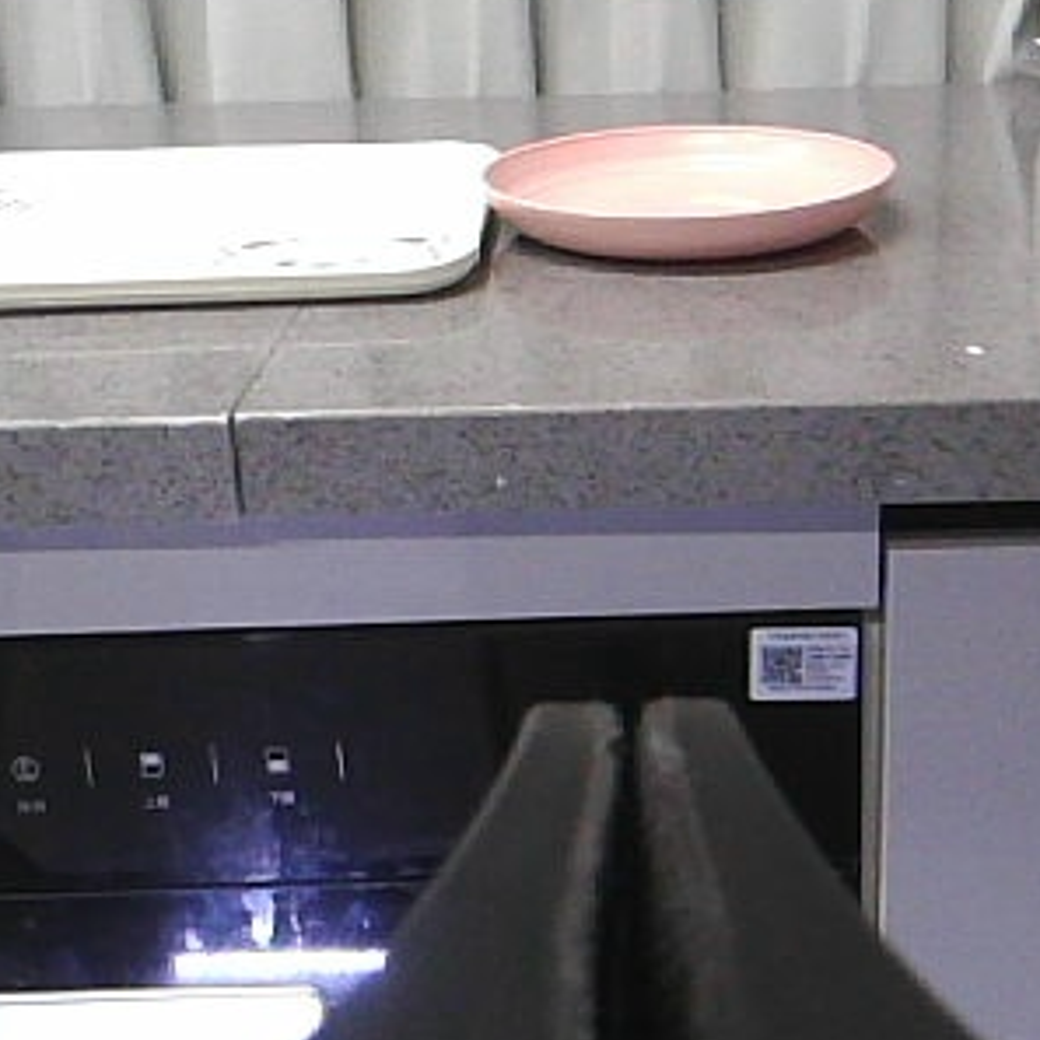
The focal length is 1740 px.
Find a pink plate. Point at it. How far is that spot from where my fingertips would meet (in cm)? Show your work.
Where the fingertips would meet: at (632, 832), depth: about 12.0 cm
Pink plate: at (761, 169), depth: about 89.1 cm
Forward = object depth - fingertip depth = 89.1 - 12.0 = 77.1 cm
Right of the fingertips: about 6.7 cm
Down from the fingertips: about -14.8 cm
Distance = sqrt(forward^2 + right^2 + down^2) = sqrt(77.1^2 + 6.7^2 + (-14.8)^2) = 78.8 cm
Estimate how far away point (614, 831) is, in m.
0.10
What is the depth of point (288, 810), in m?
0.67
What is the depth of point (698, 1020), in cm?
8.2
